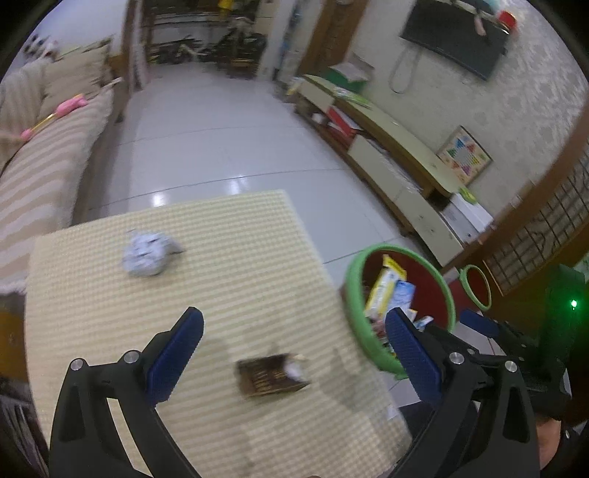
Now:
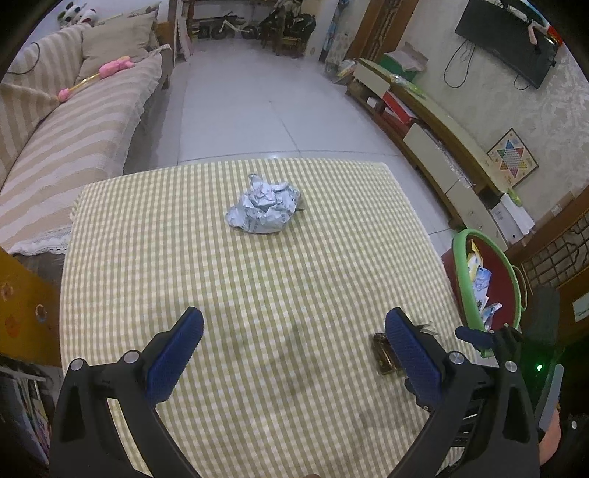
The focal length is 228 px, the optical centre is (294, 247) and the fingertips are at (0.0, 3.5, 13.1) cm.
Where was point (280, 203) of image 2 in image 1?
[151, 252]
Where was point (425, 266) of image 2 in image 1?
[311, 292]
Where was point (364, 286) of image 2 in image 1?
[234, 317]
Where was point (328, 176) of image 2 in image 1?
[221, 214]
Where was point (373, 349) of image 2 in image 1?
[237, 375]
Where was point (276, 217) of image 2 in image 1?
[148, 264]
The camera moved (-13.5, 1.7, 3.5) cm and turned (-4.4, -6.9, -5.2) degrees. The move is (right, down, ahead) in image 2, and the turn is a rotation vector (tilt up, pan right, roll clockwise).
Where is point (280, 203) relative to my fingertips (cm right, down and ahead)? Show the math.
In image 1: (151, 252)
Lens distortion: too large to triangulate
Depth ≈ 23.1 cm
Right of the camera = (x − centre x) × depth ÷ focal length = (280 − 294) × 23.1 ÷ 228 = -1.4 cm
Down from the camera = (y − centre y) × depth ÷ focal length = (203 − 247) × 23.1 ÷ 228 = -4.5 cm
From the fingertips = (right, down, depth) − fingertips = (-1.4, -4.5, 23.1) − (0.0, 3.5, 13.1) = (-1.4, -8.0, 10.0) cm
Would closing now pinch that exact spot? no
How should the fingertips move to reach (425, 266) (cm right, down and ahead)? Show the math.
In image 1: (311, 292)
Lens distortion: too large to triangulate
Depth ≈ 30.1 cm
Right of the camera ≈ 19.7 cm
Down from the camera ≈ 2.8 cm
From the fingertips = (right, down, depth) − fingertips = (19.7, 2.8, 30.1) − (0.0, 3.5, 13.1) = (19.7, -0.7, 17.0) cm
Would closing now pinch that exact spot? no
